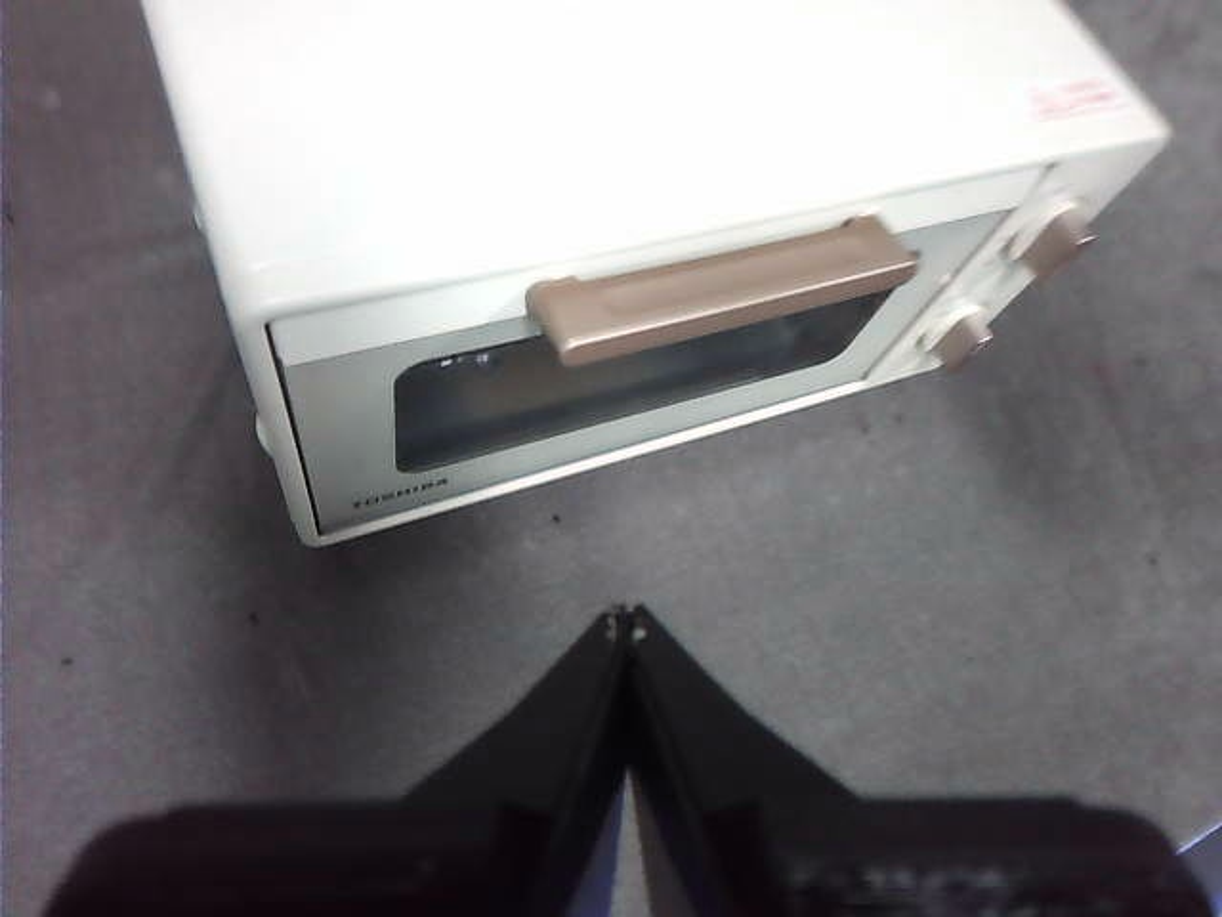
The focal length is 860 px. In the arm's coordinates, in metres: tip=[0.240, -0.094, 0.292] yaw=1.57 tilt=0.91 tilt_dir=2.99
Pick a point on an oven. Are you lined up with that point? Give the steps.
Oven: pixel (631, 228)
Spot straight below the gripper: (498, 875)
Offset right in the image ~ 0.014 m
Offset up in the image ~ 0.158 m
Image right, in the arm's axes = (cos(yaw), sin(yaw)) = (cos(1.57), sin(1.57)) = (0.001, 1.000)
Image up, in the arm's axes = (-sin(yaw), cos(yaw)) = (-1.000, 0.001)
Move = offset right * image right + offset up * image up = 0.014 * (0.001, 1.000) + 0.158 * (-1.000, 0.001) = (-0.158, 0.014) m
Target = tip + move = (0.240, -0.094) + (-0.158, 0.014) = (0.082, -0.080) m
Distance to move = sqrt((-0.158)**2 + 0.014**2) = 0.159 m
Lined up (within 0.02 m)? 0.159 >= 0.02, so no
